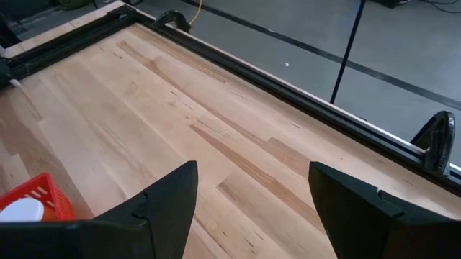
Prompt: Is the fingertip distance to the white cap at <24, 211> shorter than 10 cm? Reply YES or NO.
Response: NO

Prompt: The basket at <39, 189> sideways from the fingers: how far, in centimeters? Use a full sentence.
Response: The arm's lateral step to align the jaws with the basket at <39, 189> is 24.9 cm to the left.

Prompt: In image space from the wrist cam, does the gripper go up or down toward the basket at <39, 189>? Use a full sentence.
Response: To aim directly at the basket at <39, 189>, the end effector must shift, in its own camera frame, down.

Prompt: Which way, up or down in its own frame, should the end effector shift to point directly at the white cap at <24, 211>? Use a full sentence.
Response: For pointing at the white cap at <24, 211>, the required vertical shift in gripper coordinates is down.

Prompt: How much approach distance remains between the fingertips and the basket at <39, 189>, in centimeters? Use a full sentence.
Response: Depth-wise, along the approach, the basket at <39, 189> lies in front of the fingers by 14.1 cm.

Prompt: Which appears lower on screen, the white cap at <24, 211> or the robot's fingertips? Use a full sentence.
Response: In the 2D image, the white cap at <24, 211> appears lower than the robot's fingertips.

